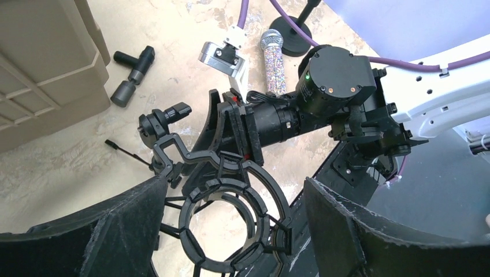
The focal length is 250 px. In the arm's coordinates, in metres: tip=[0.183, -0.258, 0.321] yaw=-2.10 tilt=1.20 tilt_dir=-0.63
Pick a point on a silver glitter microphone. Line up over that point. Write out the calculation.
Silver glitter microphone: at (273, 63)
Where the gripper would land: (196, 212)
Offset right in the picture ≈ 0.137 m
Offset up in the picture ≈ 0.308 m
Picture right, in the arm's axes = (cos(yaw), sin(yaw)) = (cos(-2.10), sin(-2.10)) = (-0.505, -0.863)
Picture up, in the arm's axes = (-sin(yaw), cos(yaw)) = (0.863, -0.505)
Move = offset right × picture right + offset up × picture up = 0.137 × (-0.505, -0.863) + 0.308 × (0.863, -0.505) = (0.197, -0.274) m
New position = tip + move = (0.183, -0.258) + (0.197, -0.274) = (0.380, -0.532) m
Length of the move = √(0.197² + (-0.274)²) = 0.337 m
Lined up already (within 0.02 m)? 0.337 ≥ 0.02, so no
